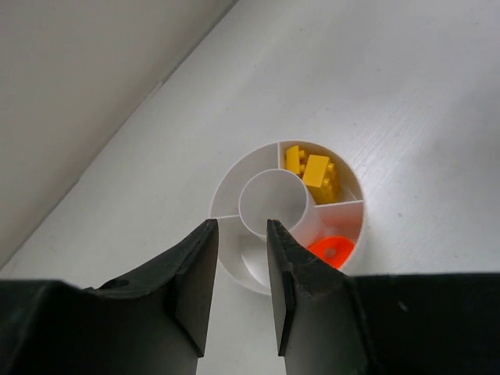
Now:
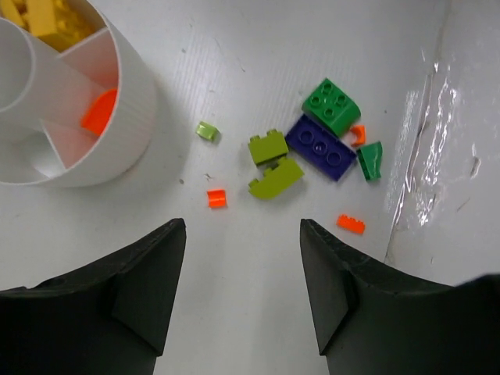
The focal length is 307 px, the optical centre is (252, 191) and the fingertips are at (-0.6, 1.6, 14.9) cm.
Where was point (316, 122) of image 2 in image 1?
out of view
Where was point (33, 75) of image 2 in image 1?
[303, 216]
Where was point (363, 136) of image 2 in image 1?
out of view
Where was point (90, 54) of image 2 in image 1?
[337, 209]
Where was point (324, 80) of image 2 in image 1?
out of view
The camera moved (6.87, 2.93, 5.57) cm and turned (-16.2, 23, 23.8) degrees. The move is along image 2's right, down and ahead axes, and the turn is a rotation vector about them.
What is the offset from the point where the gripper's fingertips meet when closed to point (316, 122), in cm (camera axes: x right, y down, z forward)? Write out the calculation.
Match in image 1: out of view, so can't triangulate
Depth: about 28.4 cm
Right of the camera = (x - centre x) * depth / focal length = (316 - 252) * 28.4 / 307 = 5.9 cm
Down from the camera = (y - centre y) * depth / focal length = (122 - 191) * 28.4 / 307 = -6.4 cm
Offset = (right, down, depth) - fingertips = (5.9, -6.4, 28.4) - (-0.6, 1.6, 14.9) = (6.5, -8.0, 13.5) cm
Is that point where the fingertips would close? no
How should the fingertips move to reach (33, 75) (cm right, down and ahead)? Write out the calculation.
Match in image 1: (303, 216)
Lens distortion: small
Corrected for the turn = (303, 216) rotated by (16.2, -23, -23.8) degrees = (168, 132)
Parallax in x = 168 - 33 = 135 px
Pixels from centre = 168 - 252 = -84 px
Depth = (focal length * move right - pixels from centre * move ahead) / parallax = (307 * 6.87 - (-84) * 5.57) / 135 = (2109.09 - (-467.88)) / 135 = 2576.97 / 135 = 19.1 cm
Right of the camera: about -13.8 cm
Down from the camera: about -7.4 cm
Offset = (right, down, depth) - fingertips = (-13.8, -7.4, 19.1) - (-0.6, 1.6, 14.9) = (-13.2, -9.0, 4.2) cm
Is that point where the fingertips would close? no
